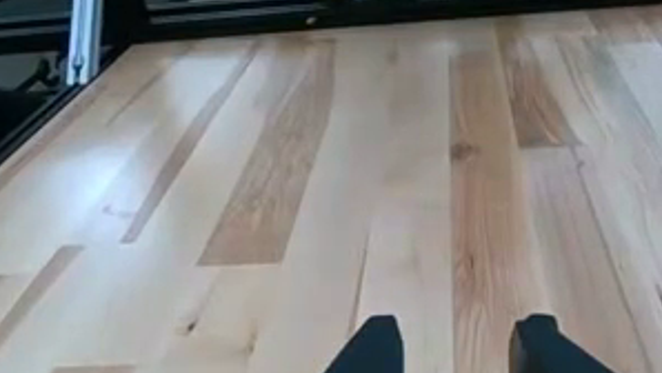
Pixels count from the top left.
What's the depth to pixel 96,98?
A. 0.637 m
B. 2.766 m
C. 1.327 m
A
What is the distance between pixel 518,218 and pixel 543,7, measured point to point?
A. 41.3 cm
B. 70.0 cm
A
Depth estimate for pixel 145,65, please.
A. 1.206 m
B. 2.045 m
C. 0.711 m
C
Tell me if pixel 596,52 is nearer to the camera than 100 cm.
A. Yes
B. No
A
